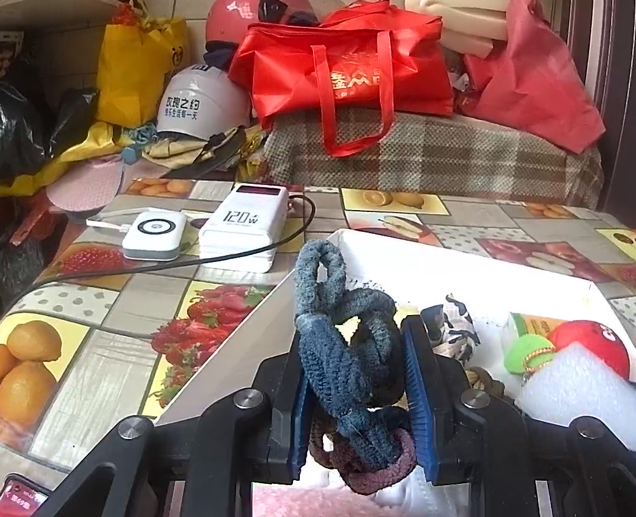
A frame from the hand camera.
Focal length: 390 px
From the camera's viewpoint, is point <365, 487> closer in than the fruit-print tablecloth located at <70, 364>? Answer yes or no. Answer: yes
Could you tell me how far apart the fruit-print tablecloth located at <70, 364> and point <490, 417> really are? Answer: 24.4 centimeters
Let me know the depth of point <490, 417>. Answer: 7.0 centimeters
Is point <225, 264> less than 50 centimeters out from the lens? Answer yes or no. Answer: yes
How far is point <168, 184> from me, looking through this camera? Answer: 53.8 centimeters
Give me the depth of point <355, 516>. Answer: 11.1 centimeters
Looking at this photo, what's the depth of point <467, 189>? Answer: 71.0 centimeters
